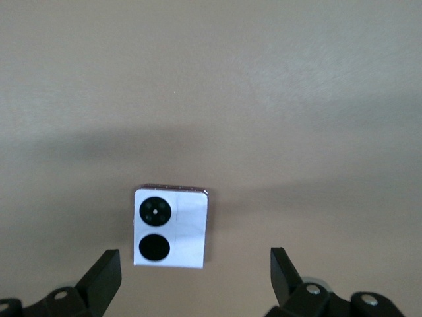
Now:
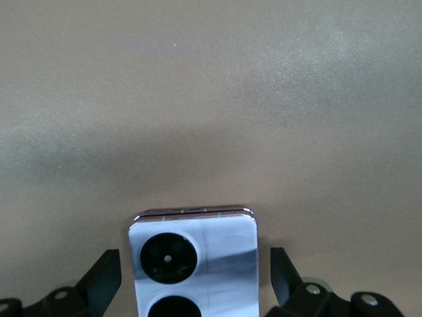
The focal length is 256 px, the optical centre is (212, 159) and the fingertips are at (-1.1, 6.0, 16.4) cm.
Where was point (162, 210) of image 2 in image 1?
[155, 184]
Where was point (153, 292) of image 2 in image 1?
[144, 230]
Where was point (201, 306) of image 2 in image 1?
[170, 242]
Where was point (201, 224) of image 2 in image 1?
[176, 194]
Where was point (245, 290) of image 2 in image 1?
[197, 236]
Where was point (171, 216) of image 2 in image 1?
[159, 188]
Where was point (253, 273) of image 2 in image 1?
[202, 226]
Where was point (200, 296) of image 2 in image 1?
[171, 236]
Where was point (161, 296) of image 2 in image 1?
[148, 233]
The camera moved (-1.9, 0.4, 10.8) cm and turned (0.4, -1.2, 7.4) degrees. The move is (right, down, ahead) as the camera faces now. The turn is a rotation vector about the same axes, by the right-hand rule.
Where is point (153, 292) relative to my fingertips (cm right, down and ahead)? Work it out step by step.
Match in image 1: (144, 230)
Lens distortion: small
Without the rotation = (144, 230) rotated by (-0.4, 1.2, -7.4) degrees = (159, 239)
Disparity in y = 239 - 292 = -53 px
Pixels from centre = 239 - 159 = 80 px
Depth = (focal length * move down - pixels from centre * move ahead) / disparity = (256 * 0.4 - 80 * 10.8) / (-53) = (102.4 - 864) / (-53) = -761.6 / (-53) = 14.4 cm
Right of the camera = (x - centre x) * depth / focal length = (153 - 212) * 14.4 / 256 = -3.3 cm
Down from the camera = (y - centre y) * depth / focal length = (292 - 159) * 14.4 / 256 = 7.5 cm
Offset = (right, down, depth) - fingertips = (-3.3, 7.5, 14.4) - (-1.1, 6.0, 16.4) = (-2.2, 1.5, -2.0) cm
Between the fingers? maybe
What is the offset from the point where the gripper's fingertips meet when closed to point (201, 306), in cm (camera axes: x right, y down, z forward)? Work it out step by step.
Match in image 1: (170, 242)
Lens distortion: small
Without the rotation = (170, 242) rotated by (-0.4, 1.2, -7.4) degrees = (187, 248)
Disparity in y = 248 - 306 = -58 px
Pixels from centre = 248 - 159 = 89 px
Depth = (focal length * move down - pixels from centre * move ahead) / disparity = (256 * 0.4 - 89 * 10.8) / (-58) = (102.4 - 961.2) / (-58) = -858.8 / (-58) = 14.8 cm
Right of the camera = (x - centre x) * depth / focal length = (201 - 212) * 14.8 / 256 = -0.6 cm
Down from the camera = (y - centre y) * depth / focal length = (306 - 159) * 14.8 / 256 = 8.5 cm
Offset = (right, down, depth) - fingertips = (-0.6, 8.5, 14.8) - (-1.1, 6.0, 16.4) = (0.5, 2.5, -1.6) cm
Between the fingers? no
